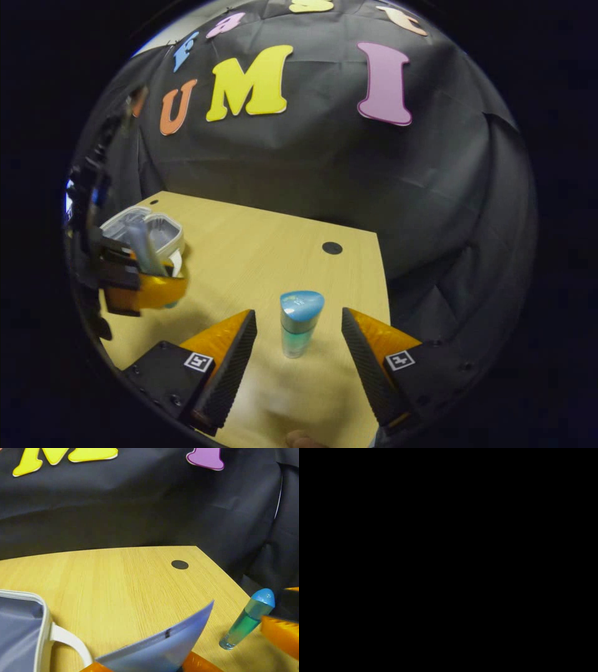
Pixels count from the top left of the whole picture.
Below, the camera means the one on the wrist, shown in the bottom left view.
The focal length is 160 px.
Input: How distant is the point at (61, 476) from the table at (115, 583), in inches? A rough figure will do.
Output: roughly 15 inches
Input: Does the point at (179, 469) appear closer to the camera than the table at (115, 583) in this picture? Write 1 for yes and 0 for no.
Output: 0
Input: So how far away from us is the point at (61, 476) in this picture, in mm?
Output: 337 millimeters, roughly.
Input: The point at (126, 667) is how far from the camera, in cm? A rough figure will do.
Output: Looks like 6 centimeters.
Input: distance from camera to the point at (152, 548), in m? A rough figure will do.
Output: Roughly 0.54 meters from the viewpoint.
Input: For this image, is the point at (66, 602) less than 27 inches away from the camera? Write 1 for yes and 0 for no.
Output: 1
